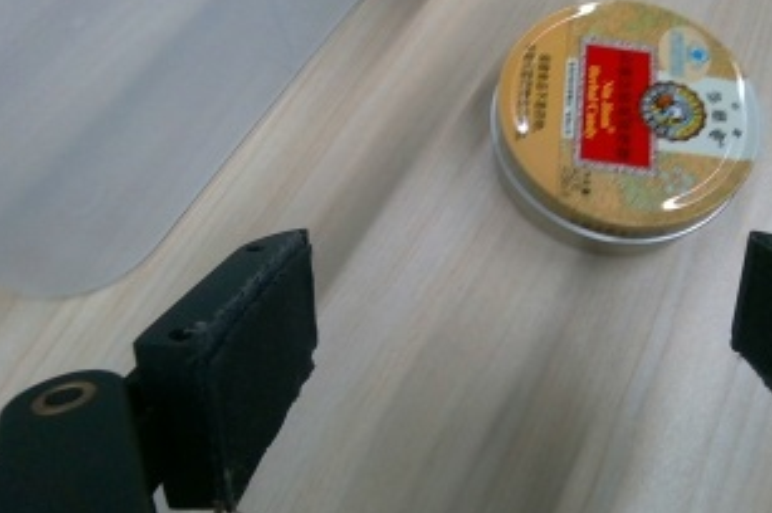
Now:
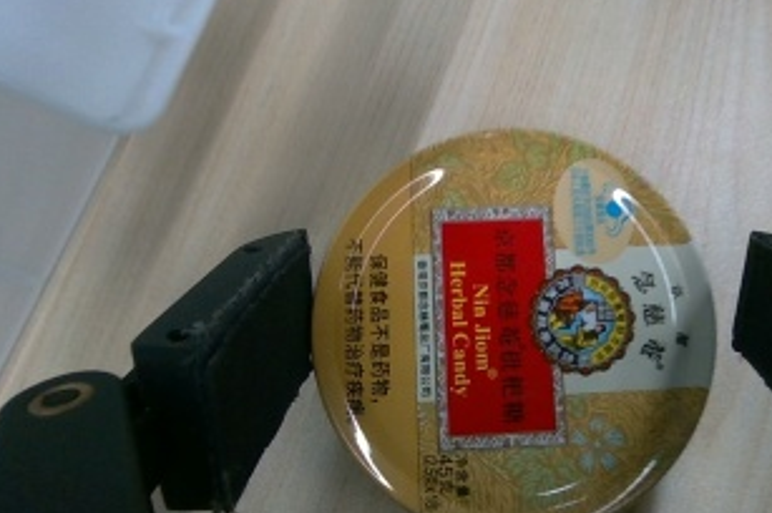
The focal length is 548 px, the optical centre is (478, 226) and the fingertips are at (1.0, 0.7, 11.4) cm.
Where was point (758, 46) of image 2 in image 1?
out of view
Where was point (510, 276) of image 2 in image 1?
[627, 79]
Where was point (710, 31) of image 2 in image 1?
out of view
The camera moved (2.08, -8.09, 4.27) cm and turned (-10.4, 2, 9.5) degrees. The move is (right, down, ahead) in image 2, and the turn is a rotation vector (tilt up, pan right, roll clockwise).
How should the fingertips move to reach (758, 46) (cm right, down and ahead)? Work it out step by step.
In image 1: out of view, so can't triangulate
Estimated depth: about 13.3 cm
Right of the camera = (x - centre x) * depth / focal length = (758 - 478) * 13.3 / 548 = 6.8 cm
Down from the camera = (y - centre y) * depth / focal length = (46 - 226) * 13.3 / 548 = -4.4 cm
From the fingertips = (right, down, depth) - fingertips = (6.8, -4.4, 13.3) - (1.0, 0.7, 11.4) = (5.8, -5.1, 1.9) cm
Is that point where the fingertips would close? no
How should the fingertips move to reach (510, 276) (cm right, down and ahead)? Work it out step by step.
In image 1: (627, 79)
Lens distortion: small
Without the rotation = (627, 79) rotated by (10.4, -2, -9.5) degrees = (580, -55)
Parallax in y = -55 - 276 = -331 px
Pixels from centre = -55 - 226 = -281 px
Depth = (focal length * move down - pixels from centre * move ahead) / parallax = (548 * (-8.09) - (-281) * 4.27) / (-331) = (-4433.32 - (-1199.87)) / (-331) = -3233.45 / (-331) = 9.8 cm
Right of the camera = (x - centre x) * depth / focal length = (510 - 478) * 9.8 / 548 = 0.6 cm
Down from the camera = (y - centre y) * depth / focal length = (276 - 226) * 9.8 / 548 = 0.9 cm
From the fingertips = (right, down, depth) - fingertips = (0.6, 0.9, 9.8) - (1.0, 0.7, 11.4) = (-0.4, 0.2, -1.6) cm
Is that point where the fingertips would close? yes
